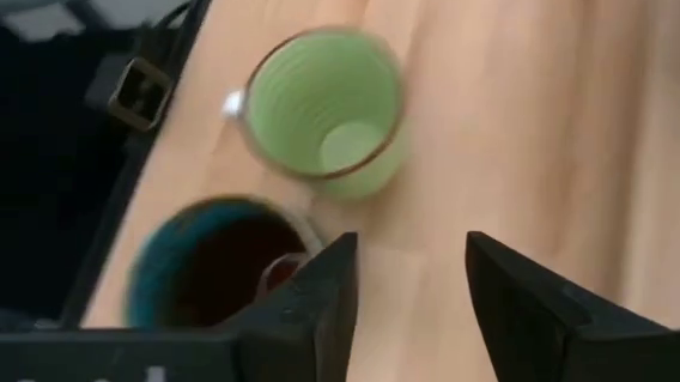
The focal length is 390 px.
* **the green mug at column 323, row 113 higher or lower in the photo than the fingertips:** higher
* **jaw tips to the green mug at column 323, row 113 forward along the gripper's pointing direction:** 0.186 m
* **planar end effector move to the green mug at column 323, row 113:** 0.052 m to the left; 0.001 m up
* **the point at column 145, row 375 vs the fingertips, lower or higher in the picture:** lower
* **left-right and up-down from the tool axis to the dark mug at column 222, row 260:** 0.107 m to the left; 0.074 m down
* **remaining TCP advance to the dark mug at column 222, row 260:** 0.108 m
